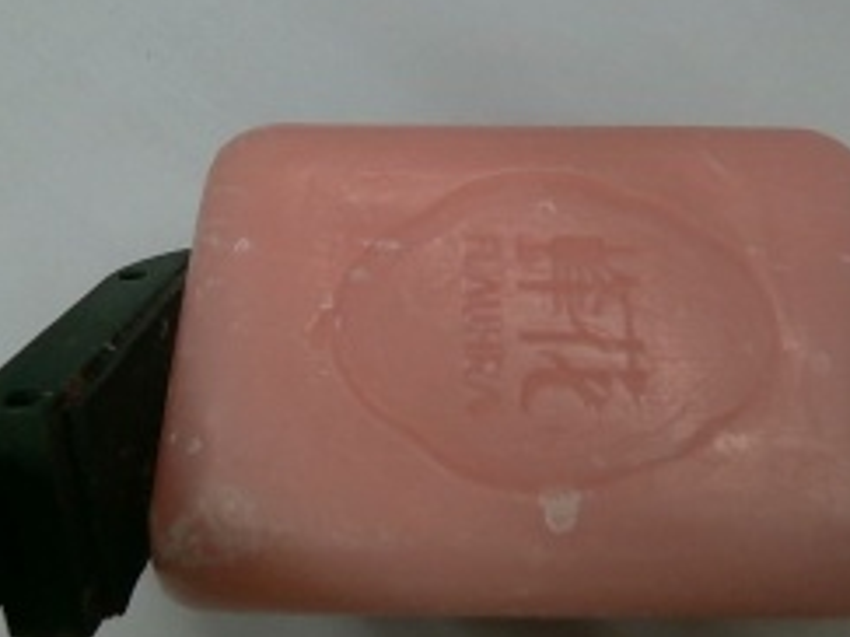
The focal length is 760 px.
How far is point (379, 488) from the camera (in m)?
0.068
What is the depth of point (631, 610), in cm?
6.7
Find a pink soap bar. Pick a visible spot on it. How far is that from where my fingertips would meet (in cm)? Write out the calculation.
Where the fingertips would meet: at (517, 309), depth ≈ 11.2 cm
Pink soap bar: at (547, 386), depth ≈ 7.1 cm
Ahead = object depth - fingertip depth = 7.1 - 11.2 = -4.1 cm
Right of the fingertips ≈ 0.0 cm
Down from the fingertips ≈ 0.5 cm
Straight-line distance = √(ahead² + right² + down²) = √((-4.1)² + 0.0² + 0.5²) = 4.1 cm
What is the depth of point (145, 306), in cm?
8.0
